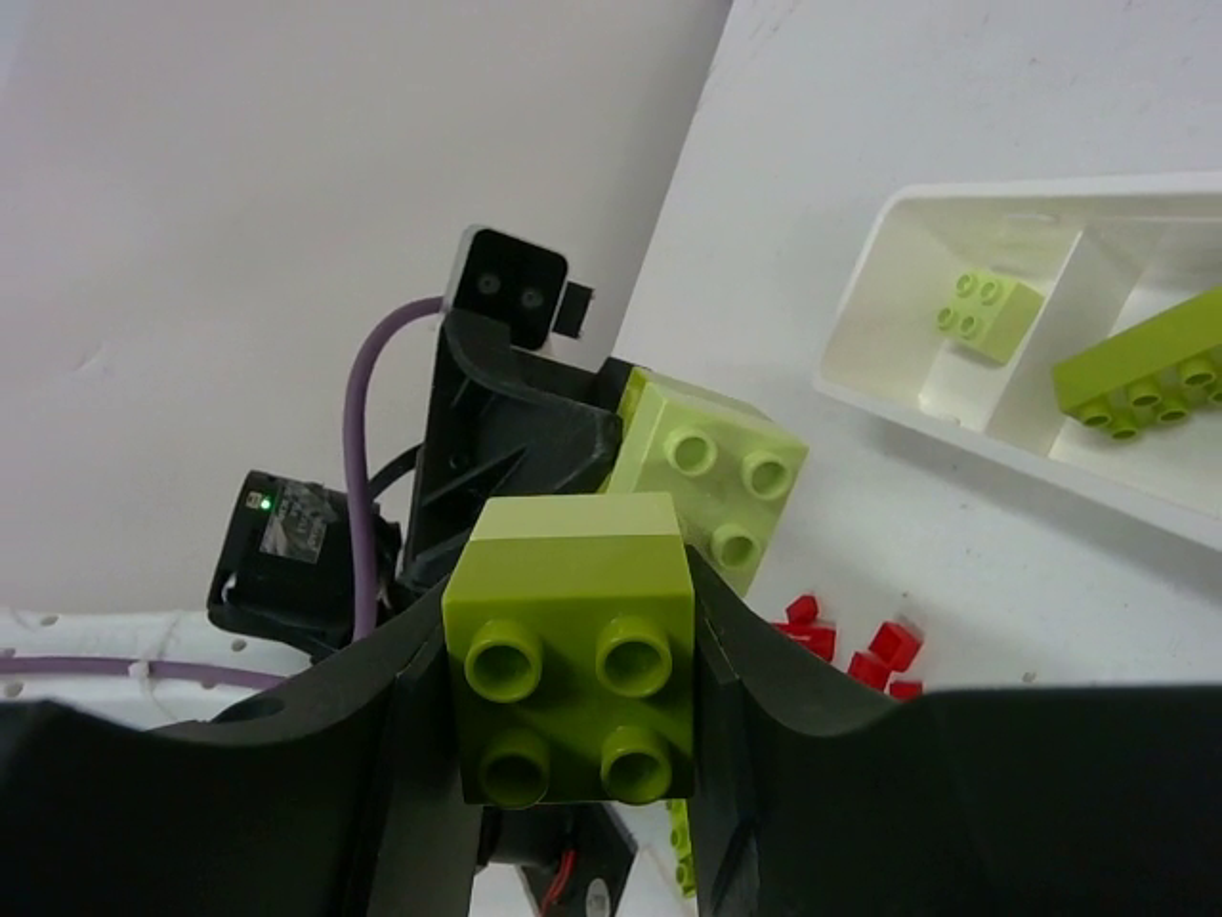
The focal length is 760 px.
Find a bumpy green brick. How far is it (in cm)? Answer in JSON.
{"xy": [568, 570], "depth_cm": 10.0}
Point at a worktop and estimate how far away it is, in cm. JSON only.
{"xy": [1070, 564], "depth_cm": 27.9}
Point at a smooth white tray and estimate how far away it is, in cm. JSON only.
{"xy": [894, 306], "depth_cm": 34.8}
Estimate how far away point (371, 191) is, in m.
0.72
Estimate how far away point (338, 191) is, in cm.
70.8
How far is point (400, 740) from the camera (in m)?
0.07
